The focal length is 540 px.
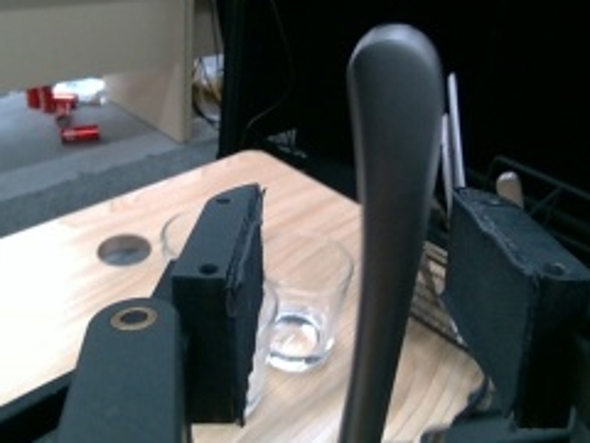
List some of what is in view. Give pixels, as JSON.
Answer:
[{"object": "handle", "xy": [392, 210]}]

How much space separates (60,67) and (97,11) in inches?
8.27

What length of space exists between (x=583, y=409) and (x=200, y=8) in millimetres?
2028

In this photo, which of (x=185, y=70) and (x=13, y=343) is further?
(x=185, y=70)

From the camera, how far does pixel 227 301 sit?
7.5 centimetres

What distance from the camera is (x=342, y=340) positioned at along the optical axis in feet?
1.470

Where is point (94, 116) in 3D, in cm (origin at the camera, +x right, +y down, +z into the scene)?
(-84.2, -44.3, 225.3)

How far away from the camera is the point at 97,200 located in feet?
5.729

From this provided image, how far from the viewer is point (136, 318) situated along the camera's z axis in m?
0.070

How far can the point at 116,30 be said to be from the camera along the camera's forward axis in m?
1.729

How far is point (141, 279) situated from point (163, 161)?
159.1 centimetres

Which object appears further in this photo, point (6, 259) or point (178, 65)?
point (178, 65)

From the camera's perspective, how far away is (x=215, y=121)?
232.6 cm

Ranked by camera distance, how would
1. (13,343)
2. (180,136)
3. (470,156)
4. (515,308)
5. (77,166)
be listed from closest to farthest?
(515,308), (13,343), (470,156), (77,166), (180,136)

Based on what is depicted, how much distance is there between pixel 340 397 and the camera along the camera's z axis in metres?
0.400

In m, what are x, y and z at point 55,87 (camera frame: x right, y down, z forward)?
(-1.043, -0.586, 2.324)

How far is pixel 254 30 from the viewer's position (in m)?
1.524

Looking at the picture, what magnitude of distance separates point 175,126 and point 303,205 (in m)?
1.659
